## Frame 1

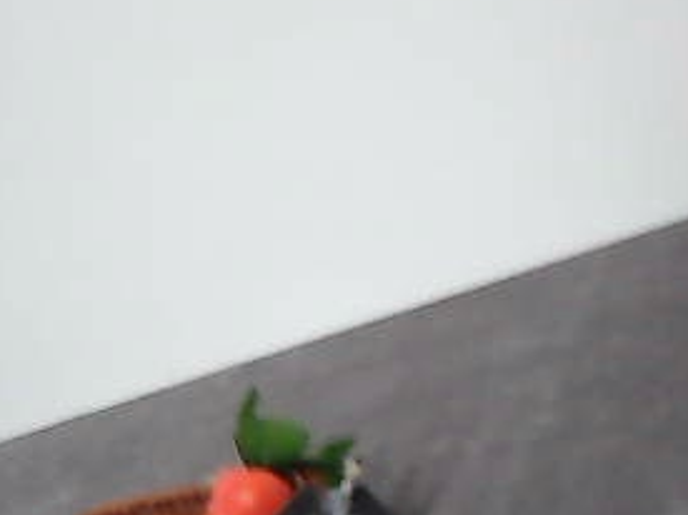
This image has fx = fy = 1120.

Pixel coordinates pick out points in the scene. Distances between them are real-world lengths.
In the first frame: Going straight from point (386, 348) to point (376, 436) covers 13.5 cm.
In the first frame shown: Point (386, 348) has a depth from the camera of 82.4 cm.
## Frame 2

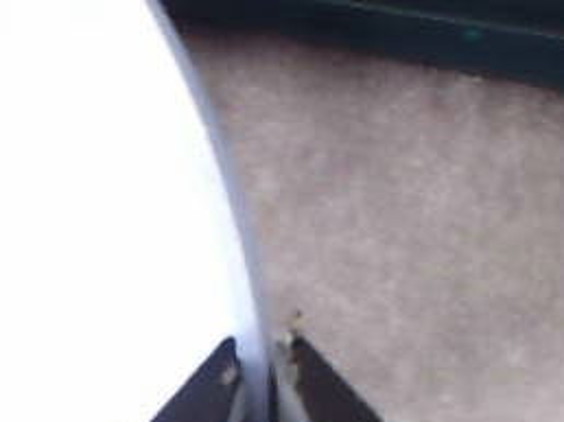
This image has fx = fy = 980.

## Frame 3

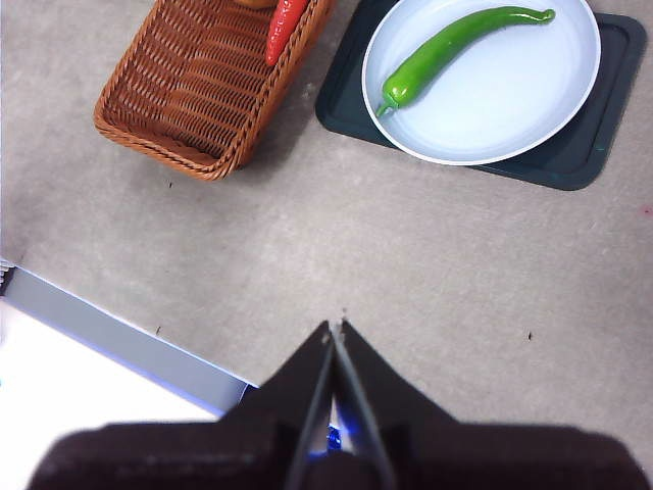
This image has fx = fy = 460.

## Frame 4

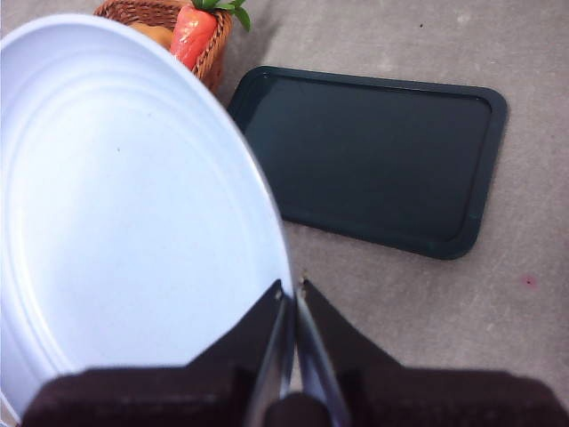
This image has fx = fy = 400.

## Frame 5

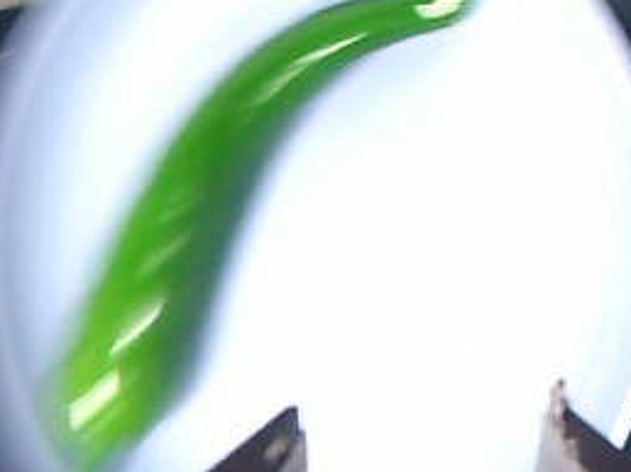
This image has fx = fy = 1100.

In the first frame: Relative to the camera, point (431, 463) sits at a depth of 63.5 cm.
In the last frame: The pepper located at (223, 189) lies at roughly 29.1 cm from the camera.
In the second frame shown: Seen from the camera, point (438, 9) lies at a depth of 23.0 cm.
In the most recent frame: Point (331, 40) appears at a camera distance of 27.7 cm.
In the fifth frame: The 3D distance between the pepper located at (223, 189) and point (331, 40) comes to 4.8 cm.
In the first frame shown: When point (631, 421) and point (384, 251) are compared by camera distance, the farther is point (384, 251).
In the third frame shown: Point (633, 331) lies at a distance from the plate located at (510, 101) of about 21.1 cm.
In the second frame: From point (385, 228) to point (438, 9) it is 5.3 cm.
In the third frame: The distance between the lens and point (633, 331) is 34.1 cm.
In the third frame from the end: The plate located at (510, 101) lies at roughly 40.5 cm from the camera.
